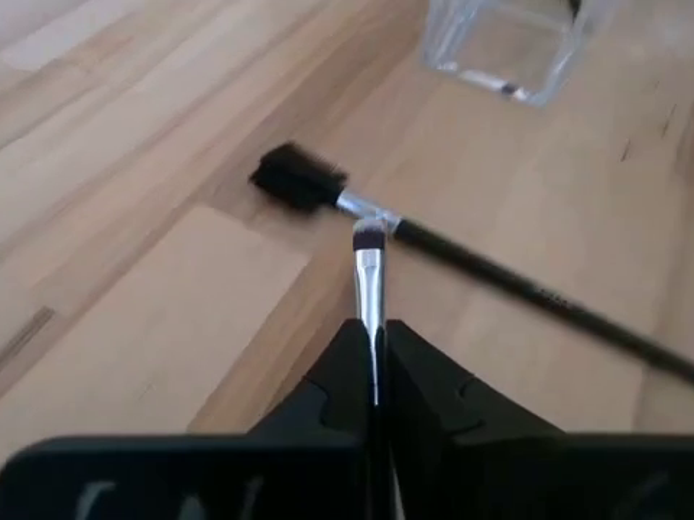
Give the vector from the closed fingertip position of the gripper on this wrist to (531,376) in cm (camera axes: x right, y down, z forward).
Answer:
(4.0, 1.0, 1.0)

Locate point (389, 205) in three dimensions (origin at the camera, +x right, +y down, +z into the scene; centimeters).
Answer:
(1.3, -1.7, 14.8)

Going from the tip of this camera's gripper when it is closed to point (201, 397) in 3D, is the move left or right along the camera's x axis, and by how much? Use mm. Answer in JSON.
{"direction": "left", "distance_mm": 42}

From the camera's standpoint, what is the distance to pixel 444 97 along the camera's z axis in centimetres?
17.9

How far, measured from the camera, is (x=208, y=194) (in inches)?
5.79

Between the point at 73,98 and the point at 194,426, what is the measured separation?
13.3cm

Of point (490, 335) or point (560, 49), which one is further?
point (560, 49)

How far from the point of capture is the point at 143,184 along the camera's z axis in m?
0.148

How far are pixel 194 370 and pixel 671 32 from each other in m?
0.243

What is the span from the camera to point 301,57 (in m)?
0.188

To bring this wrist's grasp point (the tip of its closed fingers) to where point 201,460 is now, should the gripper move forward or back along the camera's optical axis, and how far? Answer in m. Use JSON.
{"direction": "back", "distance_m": 0.076}

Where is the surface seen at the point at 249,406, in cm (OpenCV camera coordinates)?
(-2.4, 3.5, 11.2)

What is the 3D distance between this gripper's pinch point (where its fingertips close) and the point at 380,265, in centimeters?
2.1

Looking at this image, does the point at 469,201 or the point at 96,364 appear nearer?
the point at 96,364

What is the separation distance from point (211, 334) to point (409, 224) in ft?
0.215

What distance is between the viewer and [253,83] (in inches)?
7.01

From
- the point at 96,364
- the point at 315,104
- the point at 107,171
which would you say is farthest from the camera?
the point at 315,104

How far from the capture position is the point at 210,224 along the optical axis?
0.461 ft

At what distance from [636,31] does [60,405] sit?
0.857 feet

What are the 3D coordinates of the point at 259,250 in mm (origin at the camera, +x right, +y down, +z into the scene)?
(-26, -3, 136)

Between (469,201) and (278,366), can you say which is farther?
(469,201)

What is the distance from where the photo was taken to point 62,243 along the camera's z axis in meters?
0.134

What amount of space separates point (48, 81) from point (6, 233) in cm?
7.2

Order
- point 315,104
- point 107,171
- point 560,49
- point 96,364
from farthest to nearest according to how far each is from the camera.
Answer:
point 560,49 → point 315,104 → point 107,171 → point 96,364

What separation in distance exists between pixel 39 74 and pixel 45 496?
0.628 feet

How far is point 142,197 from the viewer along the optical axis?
0.475 ft

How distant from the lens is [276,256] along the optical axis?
0.136 m
